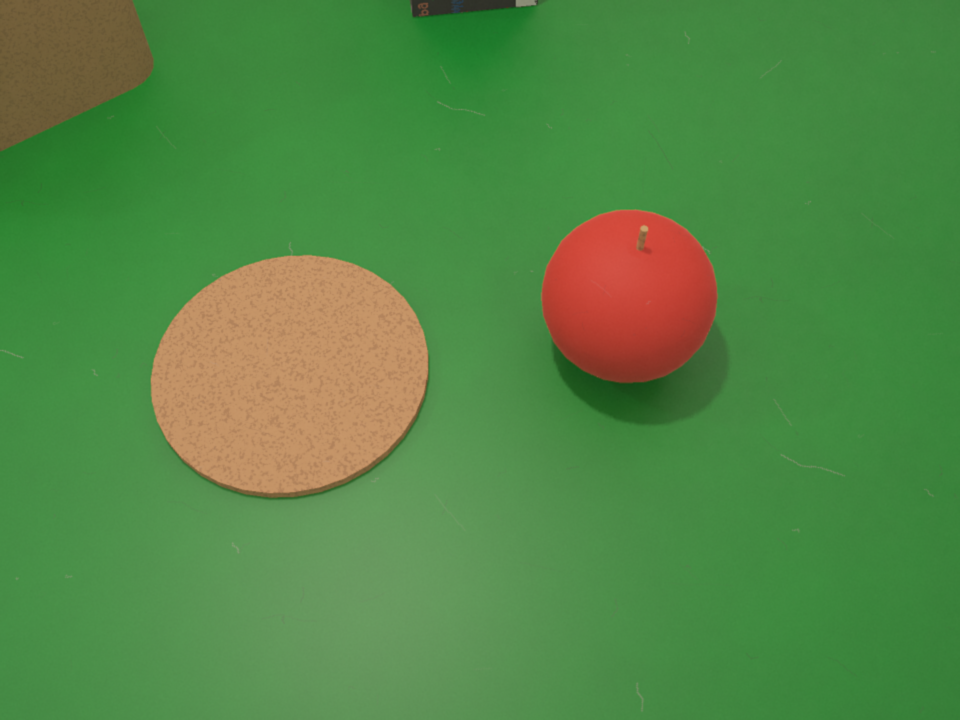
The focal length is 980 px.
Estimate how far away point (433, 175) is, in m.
0.419
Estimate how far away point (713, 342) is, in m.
0.376
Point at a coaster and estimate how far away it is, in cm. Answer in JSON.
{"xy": [290, 376], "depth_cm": 36.2}
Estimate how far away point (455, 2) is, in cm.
46.6
